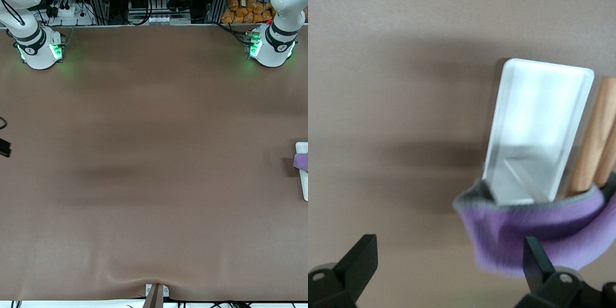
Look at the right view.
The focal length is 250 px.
<question>How far must the end effector travel sideways and vertically to aim directly at the towel @ <561, 231>, in cm?</question>
<answer>right 8.1 cm / up 0.4 cm</answer>
<question>How far across, left or right, is the rack @ <535, 134> from the jaws, in cm?</question>
<answer>right 9.3 cm</answer>
<question>The towel @ <561, 231>: still ahead of the fingertips after they advance 5 cm in the direction they face? True or false?</question>
<answer>false</answer>
<question>Robot self-check: advance 6 cm in gripper direction; still short of the rack @ <535, 134>? True or false?</question>
<answer>true</answer>
<question>Compute the up-down displacement of the rack @ <535, 134> from the gripper's pointing axis in the tool frame. Give it in cm.</question>
<answer>up 7.7 cm</answer>
